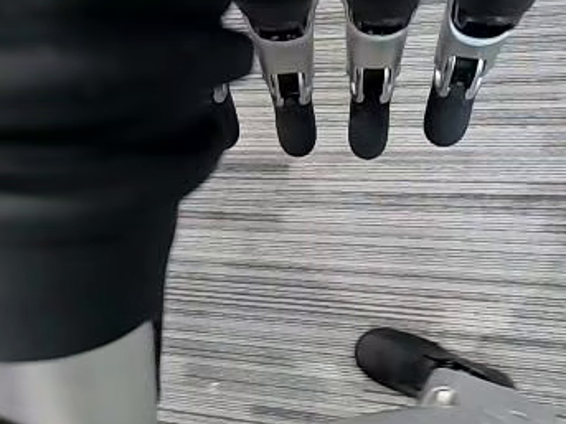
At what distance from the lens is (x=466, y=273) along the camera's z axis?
57.2cm

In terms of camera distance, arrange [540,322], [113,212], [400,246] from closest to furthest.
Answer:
[113,212]
[540,322]
[400,246]

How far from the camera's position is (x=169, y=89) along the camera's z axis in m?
0.061

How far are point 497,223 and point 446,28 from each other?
487 millimetres

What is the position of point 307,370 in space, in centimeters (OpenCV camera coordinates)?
(2.8, 19.1, 60.5)

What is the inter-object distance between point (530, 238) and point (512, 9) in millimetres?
505

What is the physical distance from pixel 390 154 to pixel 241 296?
0.258 m

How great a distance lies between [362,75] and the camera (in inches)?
6.64

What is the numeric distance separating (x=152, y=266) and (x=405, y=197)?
0.569 m

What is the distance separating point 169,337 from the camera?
0.675 meters

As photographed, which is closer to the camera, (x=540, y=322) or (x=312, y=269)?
(x=540, y=322)

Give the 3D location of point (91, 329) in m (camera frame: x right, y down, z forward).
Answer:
(-0.025, 0.016, 0.069)

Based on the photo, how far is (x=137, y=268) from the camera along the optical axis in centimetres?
7.1

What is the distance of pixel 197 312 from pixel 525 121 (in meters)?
0.465

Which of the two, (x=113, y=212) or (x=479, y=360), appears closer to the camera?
(x=113, y=212)

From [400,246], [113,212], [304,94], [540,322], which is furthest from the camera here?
[400,246]

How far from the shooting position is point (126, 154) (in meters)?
0.062

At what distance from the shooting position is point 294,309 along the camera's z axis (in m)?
0.630

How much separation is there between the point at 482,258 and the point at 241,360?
31.6 centimetres

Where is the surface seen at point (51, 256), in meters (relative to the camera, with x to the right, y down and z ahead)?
(-0.027, 0.005, 0.063)

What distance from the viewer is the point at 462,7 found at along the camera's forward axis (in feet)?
0.379

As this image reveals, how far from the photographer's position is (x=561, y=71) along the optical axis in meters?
0.593
